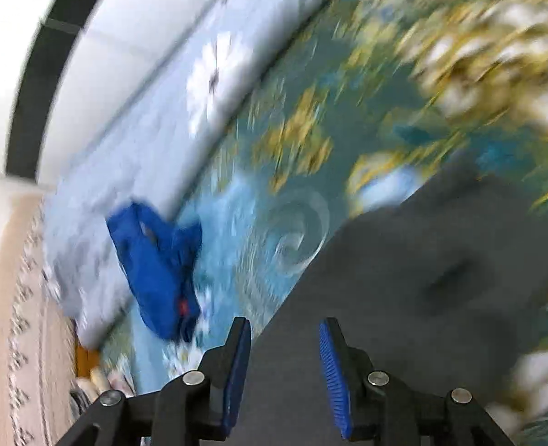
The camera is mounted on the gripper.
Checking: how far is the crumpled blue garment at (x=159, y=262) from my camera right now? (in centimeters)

Around 41.5 cm

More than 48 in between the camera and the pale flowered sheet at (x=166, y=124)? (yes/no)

No

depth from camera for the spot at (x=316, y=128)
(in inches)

Around 11.1 in

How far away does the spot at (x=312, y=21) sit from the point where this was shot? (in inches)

Around 13.4 in

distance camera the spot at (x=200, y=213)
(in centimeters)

Around 44.3 cm

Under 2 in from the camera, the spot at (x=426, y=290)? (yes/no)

No

